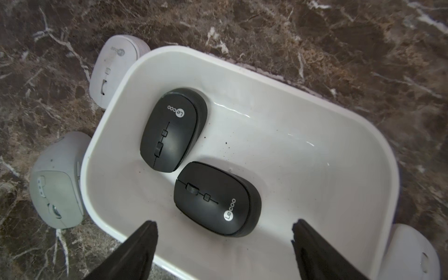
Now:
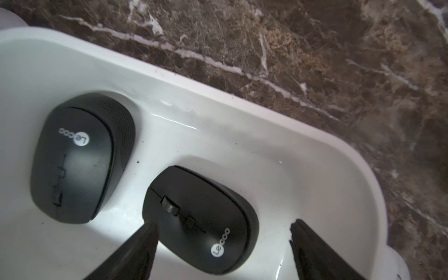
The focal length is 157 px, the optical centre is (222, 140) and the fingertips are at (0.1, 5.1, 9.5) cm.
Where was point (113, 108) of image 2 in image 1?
[197, 97]
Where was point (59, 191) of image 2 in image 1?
[161, 146]
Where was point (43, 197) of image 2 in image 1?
[148, 151]
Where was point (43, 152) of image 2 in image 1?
[155, 120]
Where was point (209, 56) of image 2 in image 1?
[259, 68]
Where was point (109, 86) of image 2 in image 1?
[195, 84]
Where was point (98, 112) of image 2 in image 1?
[190, 98]
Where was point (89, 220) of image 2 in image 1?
[172, 171]
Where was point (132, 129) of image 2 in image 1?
[206, 113]
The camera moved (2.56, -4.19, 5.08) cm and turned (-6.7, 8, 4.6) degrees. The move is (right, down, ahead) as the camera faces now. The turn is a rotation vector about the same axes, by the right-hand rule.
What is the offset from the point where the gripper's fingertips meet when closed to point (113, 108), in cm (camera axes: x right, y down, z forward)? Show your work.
Same point in image 1: (197, 97)
Lens distortion: small
Without the rotation = (197, 97) rotated by (6.7, -8, -4.6) degrees = (168, 78)
Shift in x = 168 − 113 = 55 px
Pixels from centre = 168 − 222 = -54 px
Depth = (focal length × move right − pixels from centre × move ahead) ÷ shift = (157 × 2.56 − (-54) × 5.08) ÷ 55 = (401.92 − (-274.32)) ÷ 55 = 676.24 ÷ 55 = 12.3 cm
Right of the camera ≈ -8.5 cm
Down from the camera ≈ -2.3 cm
From the fingertips = (right, down, depth) − fingertips = (-8.5, -2.3, 12.3) − (0.1, 5.1, 9.5) = (-8.6, -7.4, 2.8) cm
Is that point where the fingertips would close? no
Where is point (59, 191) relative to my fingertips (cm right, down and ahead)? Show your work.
Same point in image 1: (161, 146)
Lens distortion: small
Without the rotation = (161, 146) rotated by (6.7, -8, -4.6) degrees = (134, 134)
Shift in x = 134 − 59 = 75 px
Pixels from centre = 134 − 222 = -88 px
Depth = (focal length × move right − pixels from centre × move ahead) ÷ shift = (157 × 2.56 − (-88) × 5.08) ÷ 75 = (401.92 − (-447.04)) ÷ 75 = 848.96 ÷ 75 = 11.3 cm
Right of the camera ≈ -11.7 cm
Down from the camera ≈ 3.4 cm
From the fingertips = (right, down, depth) − fingertips = (-11.7, 3.4, 11.3) − (0.1, 5.1, 9.5) = (-11.8, -1.7, 1.8) cm
Is that point where the fingertips would close? no
